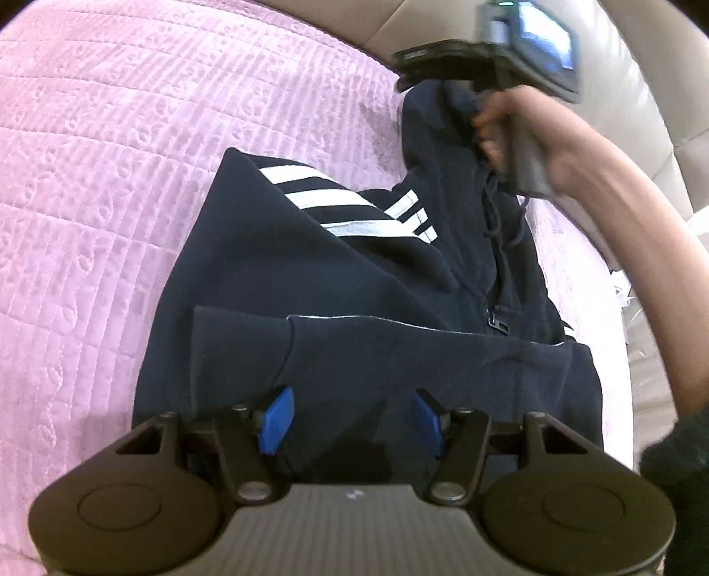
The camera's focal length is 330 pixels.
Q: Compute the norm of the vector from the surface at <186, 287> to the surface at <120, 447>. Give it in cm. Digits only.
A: 9.4
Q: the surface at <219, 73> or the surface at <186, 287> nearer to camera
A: surface at <186, 287>
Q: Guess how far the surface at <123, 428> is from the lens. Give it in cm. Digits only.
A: 13.9
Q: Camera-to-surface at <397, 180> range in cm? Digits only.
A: 31.2
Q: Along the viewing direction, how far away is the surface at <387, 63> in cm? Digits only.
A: 37.2
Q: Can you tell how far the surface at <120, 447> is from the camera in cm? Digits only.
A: 6.6
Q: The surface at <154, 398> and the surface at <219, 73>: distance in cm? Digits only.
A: 29.6
